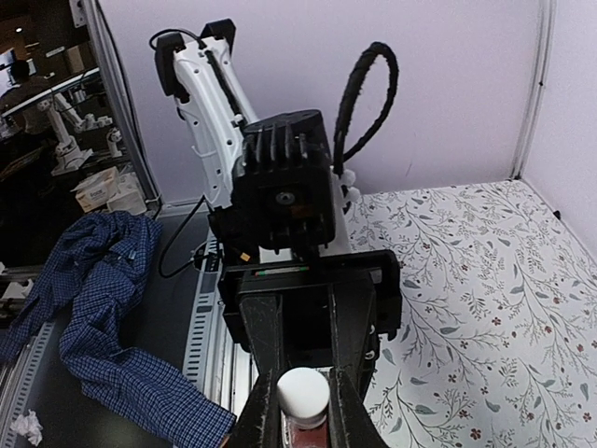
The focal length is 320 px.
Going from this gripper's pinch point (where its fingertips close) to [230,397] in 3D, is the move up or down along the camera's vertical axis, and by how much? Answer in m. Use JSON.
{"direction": "down", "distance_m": 0.202}

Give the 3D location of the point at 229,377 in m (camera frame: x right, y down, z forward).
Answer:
(-0.106, 0.232, 0.431)

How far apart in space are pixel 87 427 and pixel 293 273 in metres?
0.488

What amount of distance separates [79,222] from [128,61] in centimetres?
39.7

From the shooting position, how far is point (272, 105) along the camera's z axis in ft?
2.189

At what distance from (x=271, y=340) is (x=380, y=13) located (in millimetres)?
657

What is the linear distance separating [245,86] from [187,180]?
0.282 metres

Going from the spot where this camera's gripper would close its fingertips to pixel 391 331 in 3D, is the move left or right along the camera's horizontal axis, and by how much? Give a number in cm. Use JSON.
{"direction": "right", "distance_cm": 5.5}

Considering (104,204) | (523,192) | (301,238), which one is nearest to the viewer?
(301,238)

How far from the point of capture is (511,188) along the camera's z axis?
28.41 inches

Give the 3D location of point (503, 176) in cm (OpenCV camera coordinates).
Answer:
(61.1, -13.7, 81.6)

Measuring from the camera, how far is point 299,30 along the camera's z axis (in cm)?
56.6

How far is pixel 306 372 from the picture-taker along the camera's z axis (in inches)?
3.36

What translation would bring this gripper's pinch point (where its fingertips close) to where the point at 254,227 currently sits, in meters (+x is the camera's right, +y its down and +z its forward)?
(-0.020, -0.050, 0.037)

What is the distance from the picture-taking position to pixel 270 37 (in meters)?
0.572

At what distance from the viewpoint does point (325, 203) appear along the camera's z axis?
120mm

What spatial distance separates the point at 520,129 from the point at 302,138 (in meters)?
0.895

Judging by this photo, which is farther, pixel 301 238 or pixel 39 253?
pixel 39 253

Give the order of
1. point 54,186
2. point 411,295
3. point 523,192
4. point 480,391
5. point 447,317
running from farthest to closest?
point 54,186
point 523,192
point 411,295
point 447,317
point 480,391

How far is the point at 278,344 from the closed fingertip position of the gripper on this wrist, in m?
0.040

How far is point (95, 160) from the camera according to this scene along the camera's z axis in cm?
109.2

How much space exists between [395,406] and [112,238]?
2.157 feet

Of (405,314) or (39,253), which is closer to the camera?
(405,314)

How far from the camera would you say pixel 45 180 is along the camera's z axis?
2.364 m

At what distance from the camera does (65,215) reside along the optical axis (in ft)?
7.387

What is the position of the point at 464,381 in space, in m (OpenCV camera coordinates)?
(0.239, 0.231, 0.381)

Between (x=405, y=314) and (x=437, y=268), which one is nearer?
(x=405, y=314)
